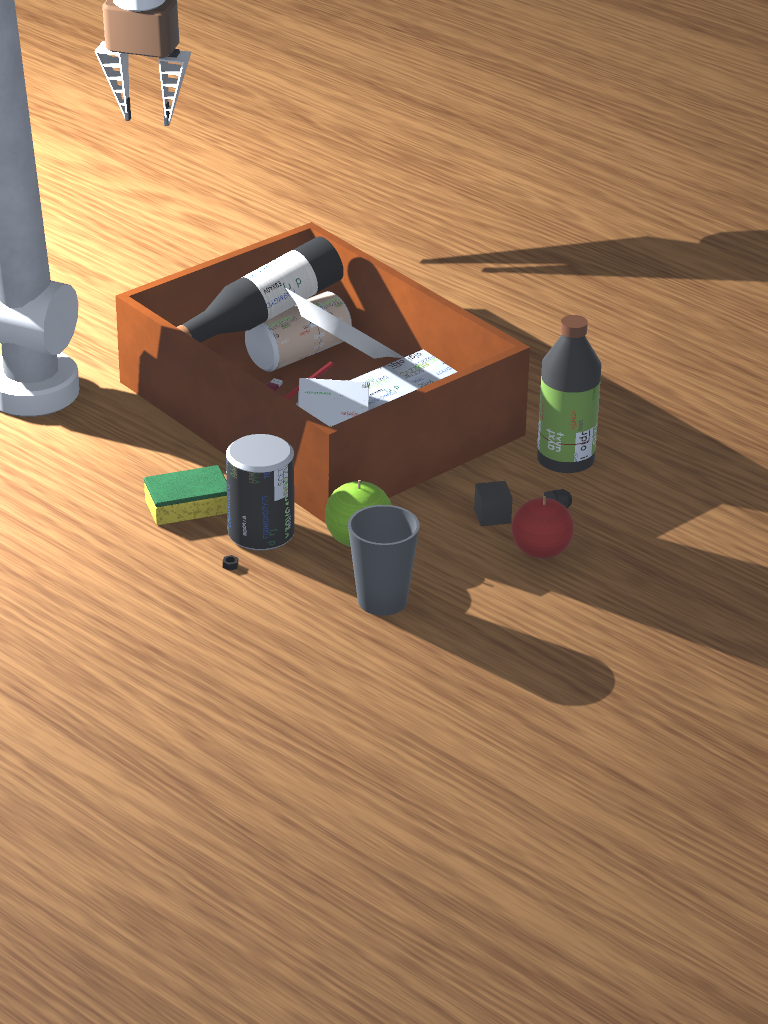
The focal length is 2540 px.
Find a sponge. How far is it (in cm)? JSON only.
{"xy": [186, 495], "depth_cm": 281.9}
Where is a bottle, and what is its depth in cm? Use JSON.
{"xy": [569, 400], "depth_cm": 287.0}
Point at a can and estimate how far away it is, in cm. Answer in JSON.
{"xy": [294, 334], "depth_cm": 307.3}
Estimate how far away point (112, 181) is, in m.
3.527
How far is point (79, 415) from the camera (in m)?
3.015
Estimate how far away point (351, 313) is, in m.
3.160
